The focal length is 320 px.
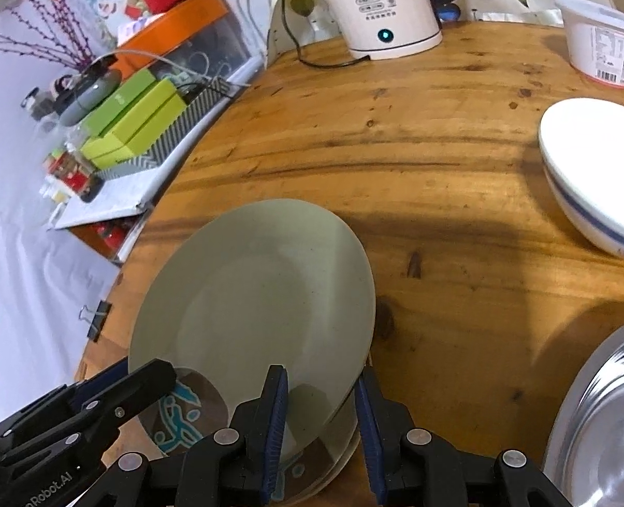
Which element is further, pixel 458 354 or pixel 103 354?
pixel 103 354

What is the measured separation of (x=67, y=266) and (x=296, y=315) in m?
1.118

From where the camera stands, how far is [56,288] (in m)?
0.836

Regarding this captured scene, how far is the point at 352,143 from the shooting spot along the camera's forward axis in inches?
10.97

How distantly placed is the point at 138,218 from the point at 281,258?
976 millimetres

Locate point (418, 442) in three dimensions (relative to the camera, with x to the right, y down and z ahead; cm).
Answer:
(2.8, 4.8, 6.8)

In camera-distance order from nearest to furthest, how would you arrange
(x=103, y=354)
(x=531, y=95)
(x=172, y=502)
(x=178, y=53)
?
(x=172, y=502) → (x=531, y=95) → (x=103, y=354) → (x=178, y=53)

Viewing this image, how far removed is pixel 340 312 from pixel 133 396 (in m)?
0.106

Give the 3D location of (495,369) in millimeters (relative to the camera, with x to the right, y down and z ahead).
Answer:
(92, 56, 132)

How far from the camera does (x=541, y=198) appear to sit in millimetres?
171

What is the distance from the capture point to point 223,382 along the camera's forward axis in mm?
144

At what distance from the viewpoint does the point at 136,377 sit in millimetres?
132

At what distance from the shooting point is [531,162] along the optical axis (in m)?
0.190

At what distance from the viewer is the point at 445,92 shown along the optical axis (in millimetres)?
275

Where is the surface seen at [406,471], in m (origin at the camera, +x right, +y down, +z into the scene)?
(0.024, 0.053, 0.063)

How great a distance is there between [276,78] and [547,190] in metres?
0.447

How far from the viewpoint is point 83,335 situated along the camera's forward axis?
92.0 cm

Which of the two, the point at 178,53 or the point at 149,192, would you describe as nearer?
the point at 149,192

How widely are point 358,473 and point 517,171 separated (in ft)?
0.725

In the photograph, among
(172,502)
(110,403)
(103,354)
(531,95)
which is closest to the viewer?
(172,502)

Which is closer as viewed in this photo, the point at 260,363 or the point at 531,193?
the point at 260,363

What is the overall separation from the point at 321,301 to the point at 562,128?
0.165 m

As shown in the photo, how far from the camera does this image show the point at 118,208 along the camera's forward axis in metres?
0.471
